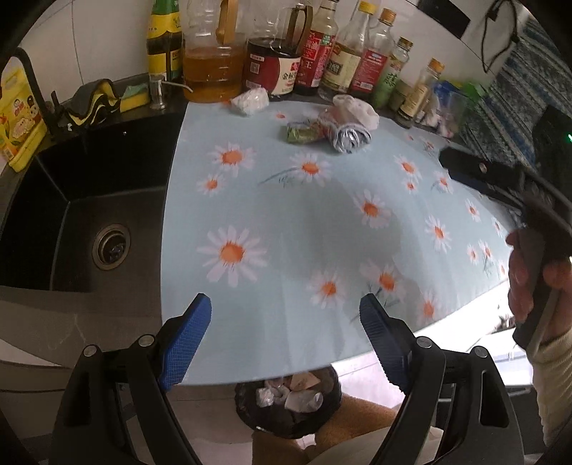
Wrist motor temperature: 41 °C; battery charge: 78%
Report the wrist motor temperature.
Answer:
The wrist motor temperature is 41 °C.
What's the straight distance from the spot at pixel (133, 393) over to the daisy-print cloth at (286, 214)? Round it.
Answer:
about 22 cm
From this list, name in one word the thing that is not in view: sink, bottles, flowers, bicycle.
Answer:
Bicycle
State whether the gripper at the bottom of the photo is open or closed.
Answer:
The gripper is open.
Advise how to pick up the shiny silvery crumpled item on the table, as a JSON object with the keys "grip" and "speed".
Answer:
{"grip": "light pinch from the sides", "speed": "slow"}
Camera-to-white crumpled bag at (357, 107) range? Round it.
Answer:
about 32 cm
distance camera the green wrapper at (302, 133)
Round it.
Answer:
about 29 cm
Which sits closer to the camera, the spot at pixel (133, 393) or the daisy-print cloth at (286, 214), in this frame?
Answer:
the spot at pixel (133, 393)
